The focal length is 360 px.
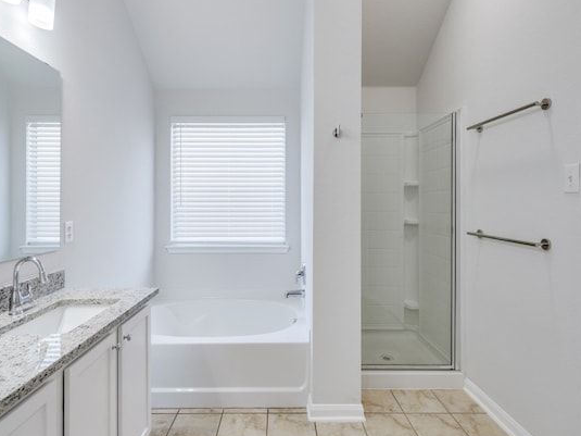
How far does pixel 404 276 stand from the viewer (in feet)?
8.86

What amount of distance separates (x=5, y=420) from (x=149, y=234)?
237 cm

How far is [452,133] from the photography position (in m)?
2.60

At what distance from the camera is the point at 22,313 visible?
1356 mm

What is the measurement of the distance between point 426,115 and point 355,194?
3.41 ft

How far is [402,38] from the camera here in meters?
2.83

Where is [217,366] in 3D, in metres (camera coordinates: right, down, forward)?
(-0.46, 0.93, 2.26)

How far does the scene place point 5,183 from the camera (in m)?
1.39

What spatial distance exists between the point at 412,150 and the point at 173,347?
2.13 meters

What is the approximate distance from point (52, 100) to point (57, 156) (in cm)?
27

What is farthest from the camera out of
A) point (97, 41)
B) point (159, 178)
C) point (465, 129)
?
point (159, 178)

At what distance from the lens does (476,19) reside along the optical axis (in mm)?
2364

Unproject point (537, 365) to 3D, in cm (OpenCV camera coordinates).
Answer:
(124, 74, 191)

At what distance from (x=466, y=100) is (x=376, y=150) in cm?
68

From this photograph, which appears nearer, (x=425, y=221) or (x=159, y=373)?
(x=159, y=373)

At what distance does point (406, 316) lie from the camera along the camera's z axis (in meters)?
2.72

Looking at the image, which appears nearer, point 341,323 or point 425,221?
point 341,323

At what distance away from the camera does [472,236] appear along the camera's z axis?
2.46 metres

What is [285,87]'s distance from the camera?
322 centimetres

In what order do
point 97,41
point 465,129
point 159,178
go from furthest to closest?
point 159,178, point 465,129, point 97,41

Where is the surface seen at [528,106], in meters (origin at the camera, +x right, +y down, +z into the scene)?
(1.18, -0.56, 1.83)

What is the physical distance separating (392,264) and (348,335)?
2.48ft
